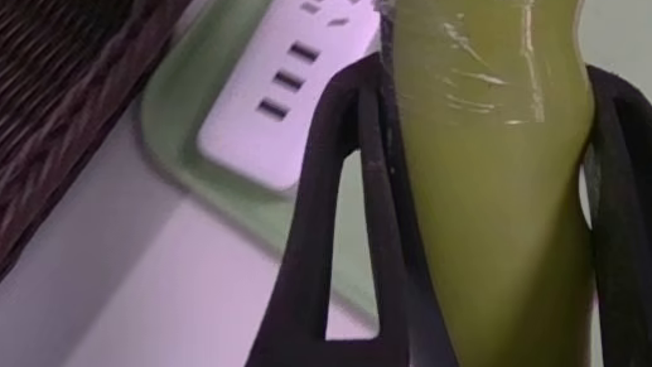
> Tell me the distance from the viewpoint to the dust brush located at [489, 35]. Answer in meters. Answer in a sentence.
The dust brush located at [489, 35] lies at roughly 0.097 meters from the camera.
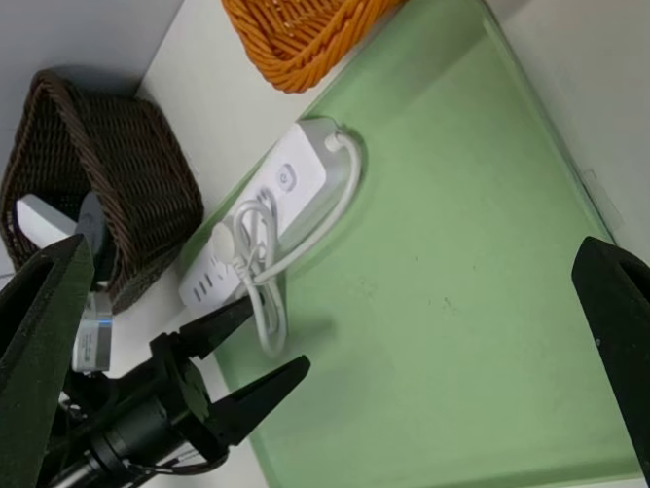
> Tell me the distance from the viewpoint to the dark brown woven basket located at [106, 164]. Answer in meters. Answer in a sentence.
The dark brown woven basket located at [106, 164] lies at roughly 0.498 meters from the camera.
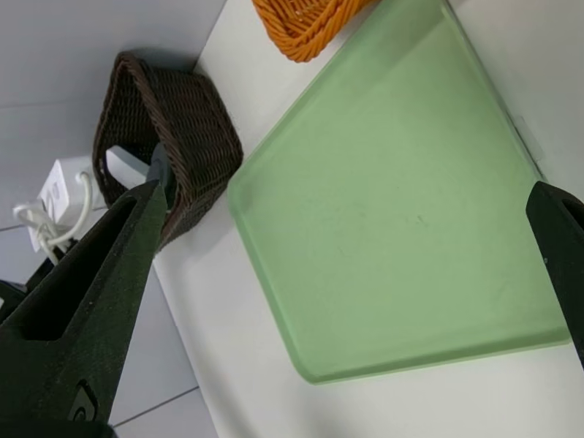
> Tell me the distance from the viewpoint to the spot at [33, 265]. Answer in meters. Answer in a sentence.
The spot at [33, 265] lies at roughly 0.871 meters from the camera.
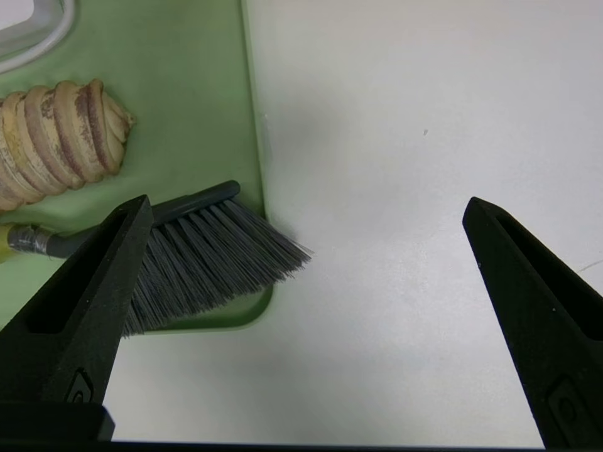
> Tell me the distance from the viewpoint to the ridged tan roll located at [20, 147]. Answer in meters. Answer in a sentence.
The ridged tan roll located at [20, 147] lies at roughly 0.236 meters from the camera.
